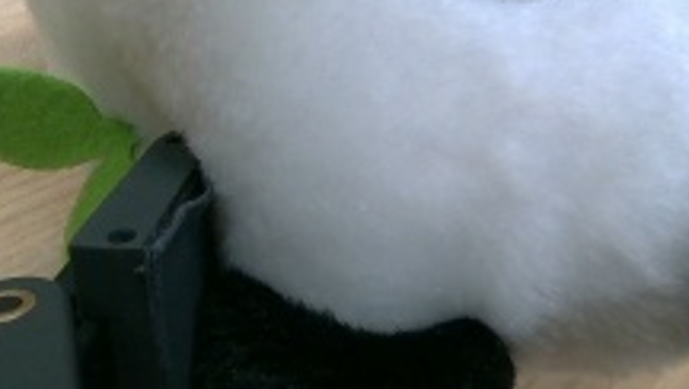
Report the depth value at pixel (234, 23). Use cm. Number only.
9
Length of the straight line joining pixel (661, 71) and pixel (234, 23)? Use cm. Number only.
5
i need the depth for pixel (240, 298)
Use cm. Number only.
9
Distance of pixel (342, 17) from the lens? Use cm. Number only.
8
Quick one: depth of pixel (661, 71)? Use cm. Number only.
8
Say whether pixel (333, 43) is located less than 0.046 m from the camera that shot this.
Nope.
